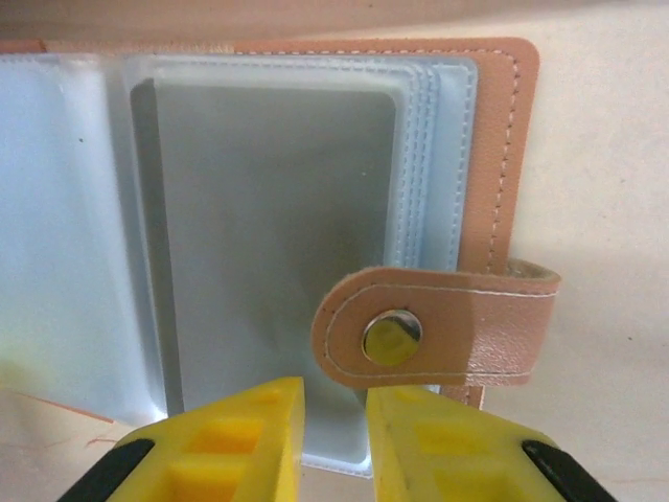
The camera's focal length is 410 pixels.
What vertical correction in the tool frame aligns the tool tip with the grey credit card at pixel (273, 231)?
up 0.04 m
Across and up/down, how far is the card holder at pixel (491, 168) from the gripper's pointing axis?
right 0.03 m, then up 0.05 m
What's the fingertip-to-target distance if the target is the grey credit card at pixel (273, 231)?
0.04 m
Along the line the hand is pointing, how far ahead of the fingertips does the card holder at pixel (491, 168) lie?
0.01 m
